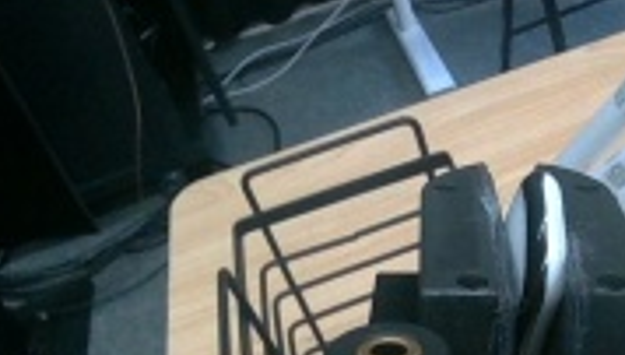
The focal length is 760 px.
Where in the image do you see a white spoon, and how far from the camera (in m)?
(542, 247), 0.088 m

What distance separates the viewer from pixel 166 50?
1.801m

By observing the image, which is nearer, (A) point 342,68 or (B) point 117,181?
(B) point 117,181

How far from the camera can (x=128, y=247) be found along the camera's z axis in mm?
1588

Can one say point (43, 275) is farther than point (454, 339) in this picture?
Yes

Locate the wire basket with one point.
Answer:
(293,261)

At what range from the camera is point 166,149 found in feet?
5.316

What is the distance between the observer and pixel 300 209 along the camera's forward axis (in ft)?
0.905

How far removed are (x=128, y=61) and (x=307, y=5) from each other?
91.6 centimetres

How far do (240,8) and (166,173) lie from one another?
740mm

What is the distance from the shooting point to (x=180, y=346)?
43.2 centimetres

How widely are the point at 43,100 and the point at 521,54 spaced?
0.989 meters

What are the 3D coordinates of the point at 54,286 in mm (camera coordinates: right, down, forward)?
(-465, 202, 1489)

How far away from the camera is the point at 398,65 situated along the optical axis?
189.4 cm

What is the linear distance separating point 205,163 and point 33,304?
1.449 ft

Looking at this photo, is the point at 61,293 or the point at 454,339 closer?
the point at 454,339

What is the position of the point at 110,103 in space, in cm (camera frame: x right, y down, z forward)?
(-36.3, -13.4, 149.4)

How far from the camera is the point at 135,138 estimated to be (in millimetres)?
1558

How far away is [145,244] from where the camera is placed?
1611mm
